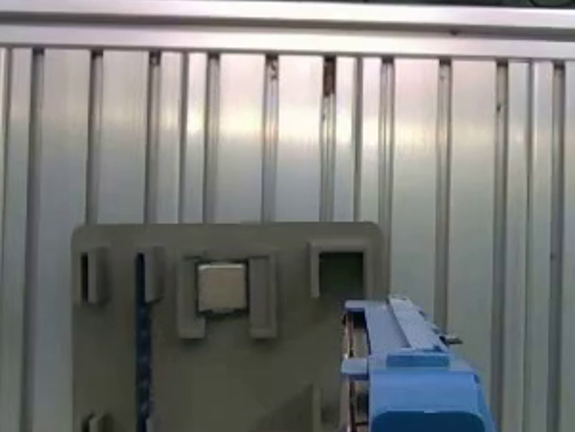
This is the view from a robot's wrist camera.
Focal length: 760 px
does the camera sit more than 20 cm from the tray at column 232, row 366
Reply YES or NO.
YES
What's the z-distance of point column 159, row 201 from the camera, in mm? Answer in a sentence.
The distance between the lens and point column 159, row 201 is 527 mm.
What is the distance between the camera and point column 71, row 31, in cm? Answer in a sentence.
Point column 71, row 31 lies at roughly 53.2 cm from the camera.
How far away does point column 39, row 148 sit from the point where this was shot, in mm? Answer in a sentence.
The distance from the camera to point column 39, row 148 is 535 mm.
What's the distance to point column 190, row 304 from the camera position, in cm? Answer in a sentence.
The z-distance from the camera to point column 190, row 304 is 50.7 cm.
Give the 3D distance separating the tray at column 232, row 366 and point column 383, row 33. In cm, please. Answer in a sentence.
Going straight from the tray at column 232, row 366 to point column 383, row 33 covers 25.0 cm.
